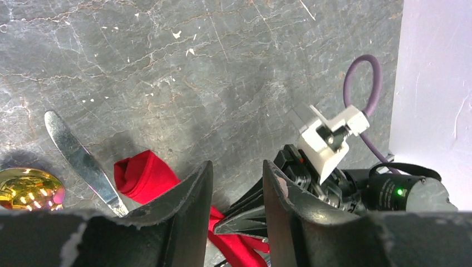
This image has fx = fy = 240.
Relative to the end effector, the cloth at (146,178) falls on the left.
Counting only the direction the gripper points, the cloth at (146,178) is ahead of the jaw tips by 2.8cm.
